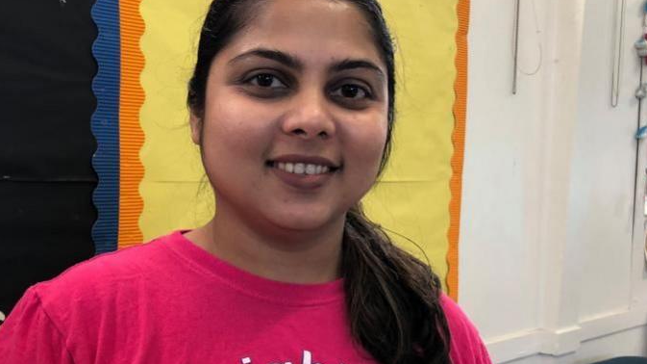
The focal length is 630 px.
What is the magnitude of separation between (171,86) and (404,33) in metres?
0.68

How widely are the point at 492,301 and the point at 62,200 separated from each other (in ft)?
4.46

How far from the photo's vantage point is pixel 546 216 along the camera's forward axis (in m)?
2.12

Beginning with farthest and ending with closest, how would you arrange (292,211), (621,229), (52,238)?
(621,229) → (52,238) → (292,211)

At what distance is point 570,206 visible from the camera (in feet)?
6.95

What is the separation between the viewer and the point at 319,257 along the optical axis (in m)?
0.74

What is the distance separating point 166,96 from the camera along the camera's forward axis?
4.01 ft

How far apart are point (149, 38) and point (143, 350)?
0.75 meters

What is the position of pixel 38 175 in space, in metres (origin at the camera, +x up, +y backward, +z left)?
(0.01, -1.08, 0.49)

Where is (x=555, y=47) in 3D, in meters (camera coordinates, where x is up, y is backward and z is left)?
(0.43, -2.10, -0.75)

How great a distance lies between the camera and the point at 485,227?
6.39 ft

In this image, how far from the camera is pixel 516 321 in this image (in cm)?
205

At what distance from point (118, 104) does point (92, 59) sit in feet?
0.29

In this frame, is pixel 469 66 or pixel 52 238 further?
pixel 469 66

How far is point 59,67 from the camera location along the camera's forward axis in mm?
1100

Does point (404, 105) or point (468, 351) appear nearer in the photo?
point (468, 351)

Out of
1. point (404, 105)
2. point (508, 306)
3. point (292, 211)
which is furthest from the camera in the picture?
point (508, 306)

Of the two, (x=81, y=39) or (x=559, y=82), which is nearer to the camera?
(x=81, y=39)

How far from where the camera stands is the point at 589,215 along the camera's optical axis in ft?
7.28

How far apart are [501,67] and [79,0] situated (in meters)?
1.31

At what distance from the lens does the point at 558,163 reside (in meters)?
2.10

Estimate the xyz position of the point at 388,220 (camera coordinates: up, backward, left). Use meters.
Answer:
(-0.10, -1.63, -0.17)

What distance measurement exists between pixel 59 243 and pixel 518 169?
1463mm
